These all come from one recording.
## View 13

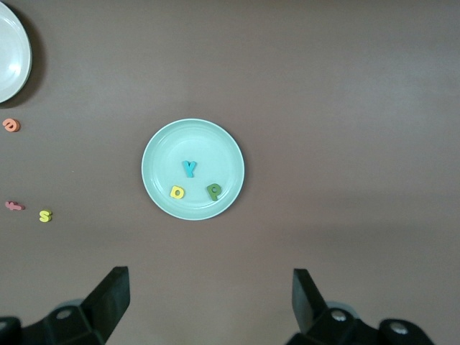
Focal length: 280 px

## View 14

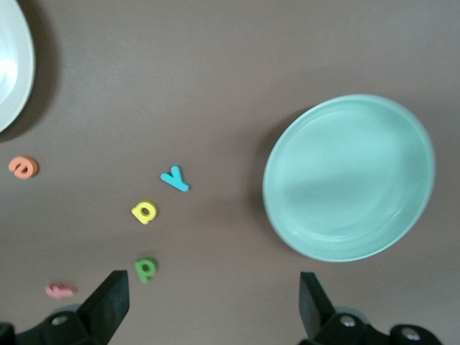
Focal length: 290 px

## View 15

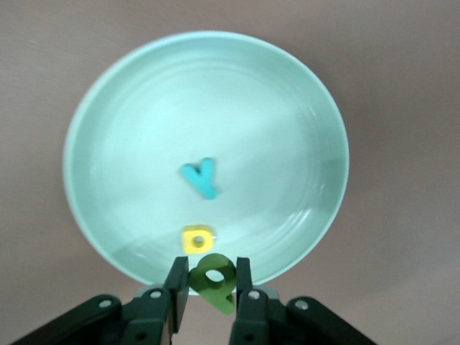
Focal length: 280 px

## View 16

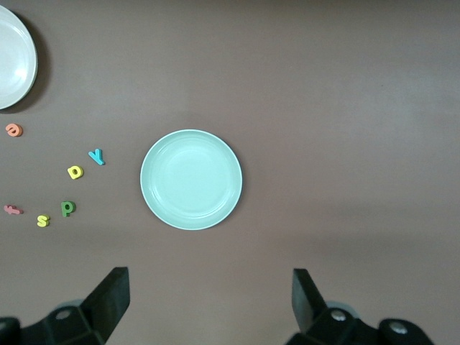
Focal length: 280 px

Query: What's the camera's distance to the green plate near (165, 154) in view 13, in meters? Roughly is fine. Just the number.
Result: 0.55
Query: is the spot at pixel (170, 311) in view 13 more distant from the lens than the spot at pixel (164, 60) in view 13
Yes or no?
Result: yes
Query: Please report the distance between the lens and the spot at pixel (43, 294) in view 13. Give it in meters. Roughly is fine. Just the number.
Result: 0.62
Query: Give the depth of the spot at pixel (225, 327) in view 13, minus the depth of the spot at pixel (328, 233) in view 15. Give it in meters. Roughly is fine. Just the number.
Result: 0.36
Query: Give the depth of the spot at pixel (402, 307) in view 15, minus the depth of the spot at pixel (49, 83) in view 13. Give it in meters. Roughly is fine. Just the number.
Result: -0.23
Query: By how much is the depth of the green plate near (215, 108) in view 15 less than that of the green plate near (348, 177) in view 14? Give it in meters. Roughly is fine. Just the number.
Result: 0.15
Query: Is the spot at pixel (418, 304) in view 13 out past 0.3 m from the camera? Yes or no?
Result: yes
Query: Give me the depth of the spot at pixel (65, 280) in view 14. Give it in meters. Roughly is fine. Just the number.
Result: 0.38
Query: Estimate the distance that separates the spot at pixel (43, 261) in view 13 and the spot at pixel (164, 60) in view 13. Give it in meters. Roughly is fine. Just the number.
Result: 0.50
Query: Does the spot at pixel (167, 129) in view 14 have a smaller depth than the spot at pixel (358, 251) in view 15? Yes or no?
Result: no
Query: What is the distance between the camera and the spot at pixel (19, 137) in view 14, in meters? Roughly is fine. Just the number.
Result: 0.34
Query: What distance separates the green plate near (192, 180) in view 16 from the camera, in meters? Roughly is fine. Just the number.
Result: 0.57
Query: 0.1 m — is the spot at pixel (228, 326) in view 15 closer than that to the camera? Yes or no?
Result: no
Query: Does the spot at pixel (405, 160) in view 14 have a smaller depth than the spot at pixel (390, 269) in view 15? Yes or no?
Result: no
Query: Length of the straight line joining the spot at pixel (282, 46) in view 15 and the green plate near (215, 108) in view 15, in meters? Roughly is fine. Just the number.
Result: 0.06
